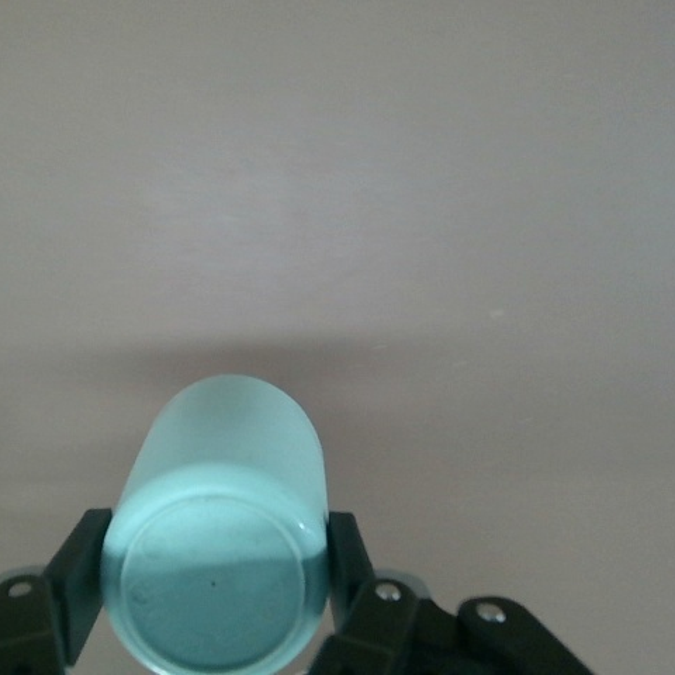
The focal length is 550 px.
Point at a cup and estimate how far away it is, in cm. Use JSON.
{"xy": [214, 570], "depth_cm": 12.3}
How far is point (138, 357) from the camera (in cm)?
37.7
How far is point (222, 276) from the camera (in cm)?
37.1
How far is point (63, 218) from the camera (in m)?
0.366
